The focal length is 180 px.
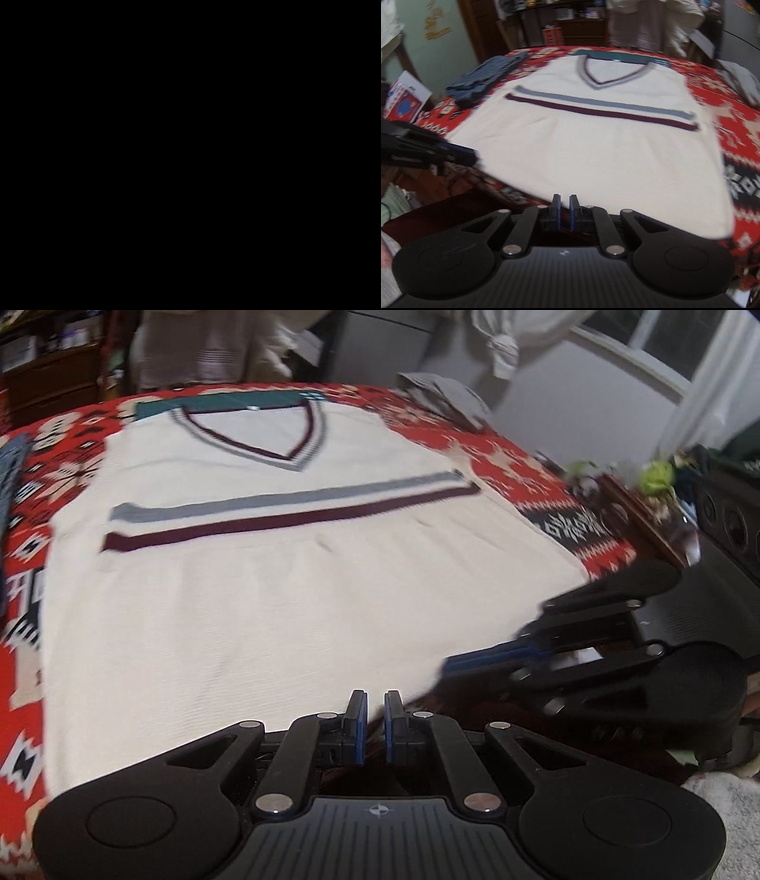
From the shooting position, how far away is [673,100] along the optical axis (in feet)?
0.839

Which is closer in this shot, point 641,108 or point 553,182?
point 553,182

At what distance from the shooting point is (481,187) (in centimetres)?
26.6

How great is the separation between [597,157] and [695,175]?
12.2 cm

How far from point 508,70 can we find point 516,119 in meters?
0.266

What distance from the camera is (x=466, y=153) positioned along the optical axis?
0.649 ft

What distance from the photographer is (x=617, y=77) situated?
1.111 ft

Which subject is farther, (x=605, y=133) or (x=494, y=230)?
(x=605, y=133)

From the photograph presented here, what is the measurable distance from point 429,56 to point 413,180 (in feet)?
3.400

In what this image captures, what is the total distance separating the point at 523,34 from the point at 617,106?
101.95 inches

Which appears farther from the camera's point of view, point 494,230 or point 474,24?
point 474,24

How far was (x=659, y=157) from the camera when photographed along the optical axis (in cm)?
18.6

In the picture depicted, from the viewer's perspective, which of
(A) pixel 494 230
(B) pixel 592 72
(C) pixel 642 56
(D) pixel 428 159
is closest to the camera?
(A) pixel 494 230

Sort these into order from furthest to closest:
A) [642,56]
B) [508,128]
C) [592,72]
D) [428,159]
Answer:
1. [642,56]
2. [592,72]
3. [508,128]
4. [428,159]

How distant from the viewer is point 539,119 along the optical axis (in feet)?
0.876

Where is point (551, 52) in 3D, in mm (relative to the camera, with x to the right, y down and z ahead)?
(-42, -362, 544)

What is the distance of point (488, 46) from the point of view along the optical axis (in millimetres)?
1962

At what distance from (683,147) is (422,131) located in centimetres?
34.5

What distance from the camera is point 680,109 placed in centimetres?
23.4

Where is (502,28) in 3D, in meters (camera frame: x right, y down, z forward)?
(-0.935, -1.932, 2.027)

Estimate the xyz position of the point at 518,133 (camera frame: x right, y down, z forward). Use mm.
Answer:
(-67, -33, 255)

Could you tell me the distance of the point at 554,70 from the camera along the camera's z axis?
15.64 inches

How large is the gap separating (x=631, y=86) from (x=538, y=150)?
0.222 m
